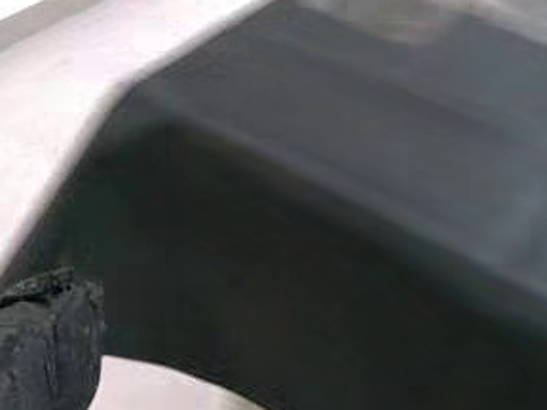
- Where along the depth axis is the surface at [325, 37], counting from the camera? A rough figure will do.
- 32 centimeters
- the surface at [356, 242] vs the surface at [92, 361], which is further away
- The surface at [356, 242]
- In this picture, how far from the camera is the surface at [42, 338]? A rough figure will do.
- 8 centimeters
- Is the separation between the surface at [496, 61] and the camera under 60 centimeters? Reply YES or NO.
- YES
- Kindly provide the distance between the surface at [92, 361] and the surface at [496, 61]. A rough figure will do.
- 25 centimeters
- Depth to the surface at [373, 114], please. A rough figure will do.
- 28 centimeters
